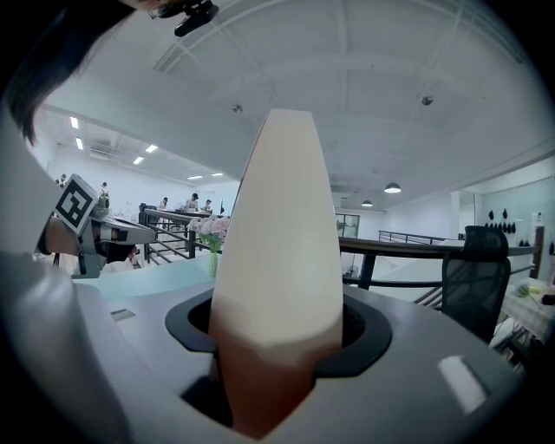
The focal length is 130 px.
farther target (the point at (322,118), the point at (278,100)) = point at (322,118)
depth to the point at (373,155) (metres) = 3.32
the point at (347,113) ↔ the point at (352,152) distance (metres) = 1.49
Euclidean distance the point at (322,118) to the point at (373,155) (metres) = 2.09
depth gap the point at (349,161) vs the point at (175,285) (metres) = 3.54
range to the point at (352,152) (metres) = 3.50
